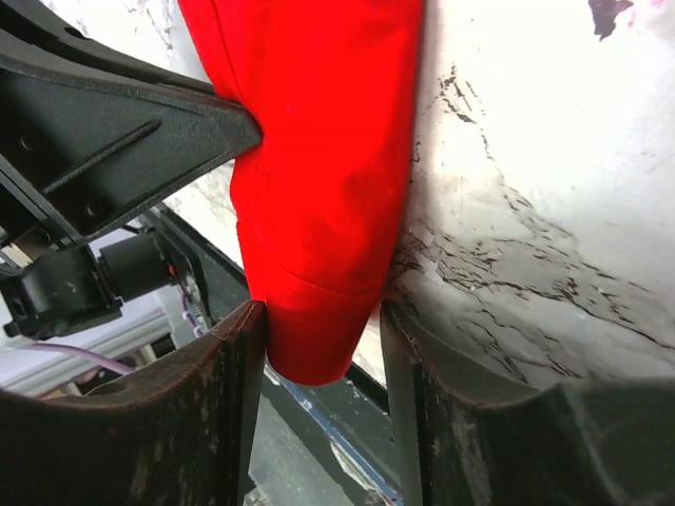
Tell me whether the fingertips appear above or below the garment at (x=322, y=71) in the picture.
below
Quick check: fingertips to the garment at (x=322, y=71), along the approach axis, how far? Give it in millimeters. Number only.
23
